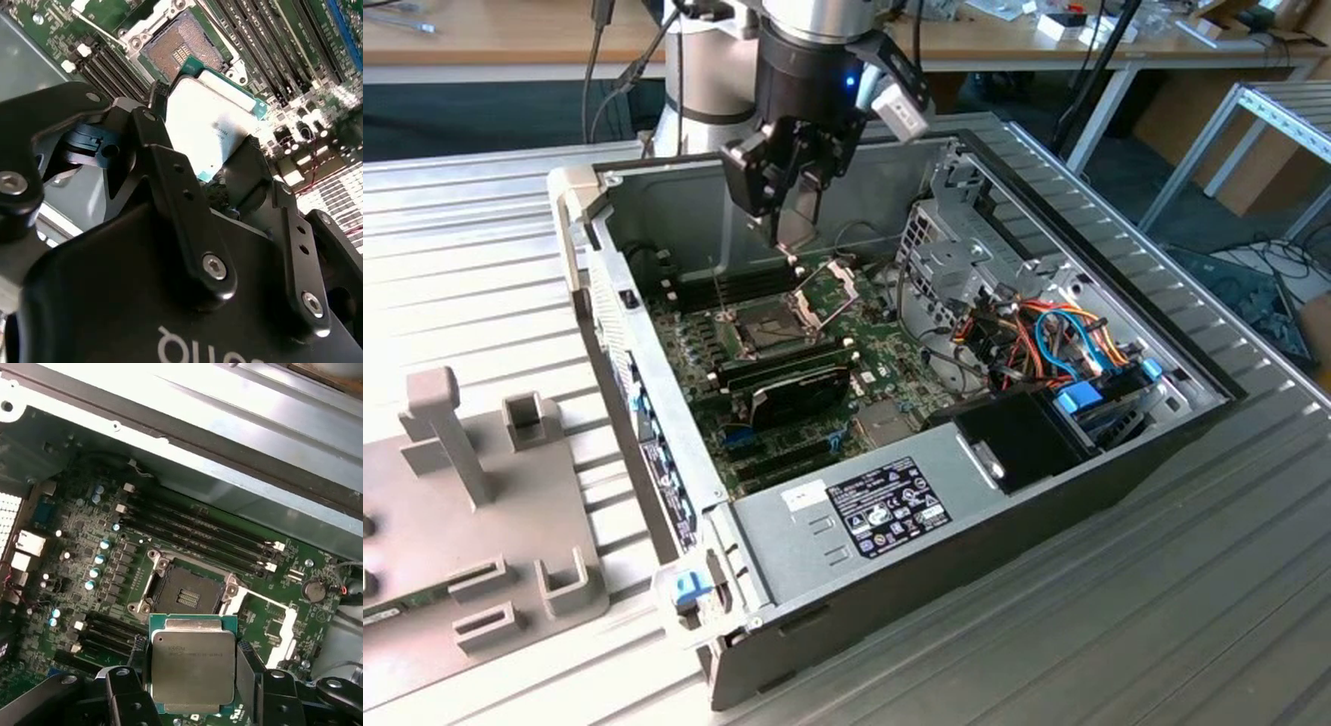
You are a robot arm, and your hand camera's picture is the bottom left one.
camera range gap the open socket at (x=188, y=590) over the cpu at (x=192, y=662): 14.2 cm
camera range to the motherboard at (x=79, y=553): 28.8 cm
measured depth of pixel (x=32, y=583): 28.2 cm
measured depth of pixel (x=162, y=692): 14.9 cm
